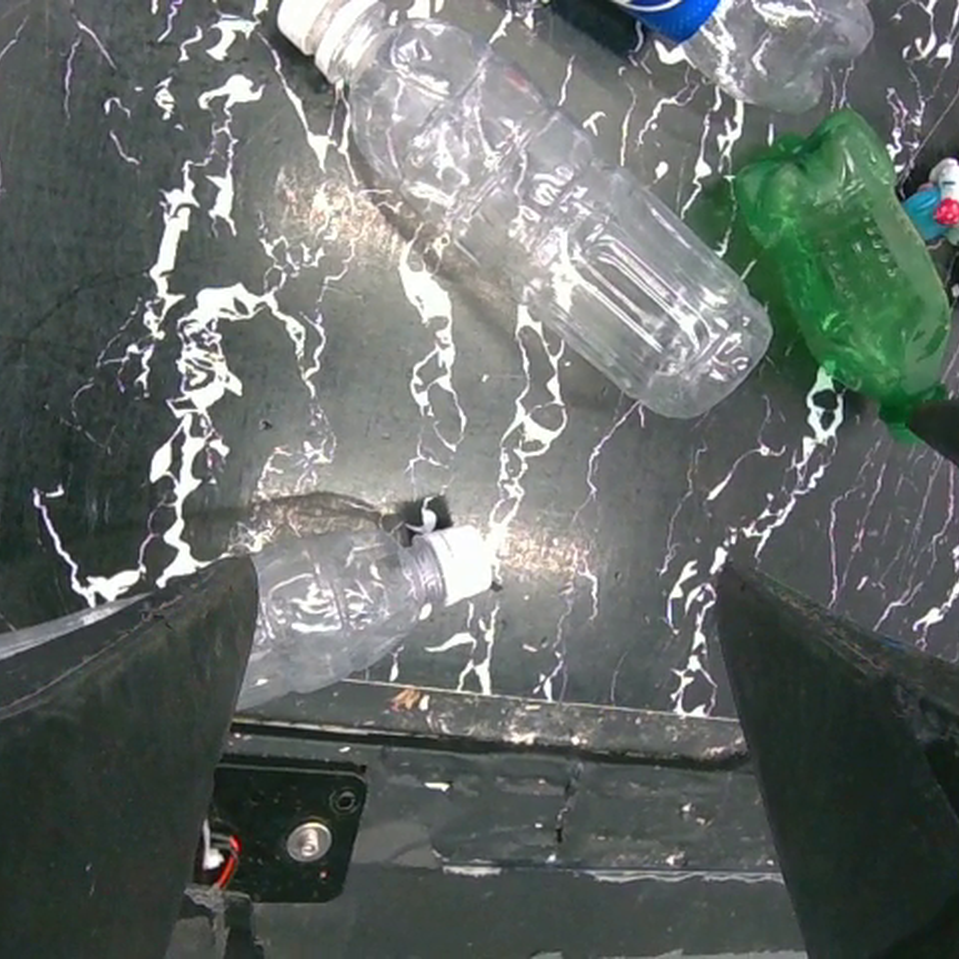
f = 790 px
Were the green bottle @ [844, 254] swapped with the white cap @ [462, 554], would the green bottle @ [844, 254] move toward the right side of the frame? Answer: no
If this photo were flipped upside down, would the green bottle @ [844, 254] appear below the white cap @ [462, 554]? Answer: yes
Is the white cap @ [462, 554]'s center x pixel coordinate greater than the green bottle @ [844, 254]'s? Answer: no
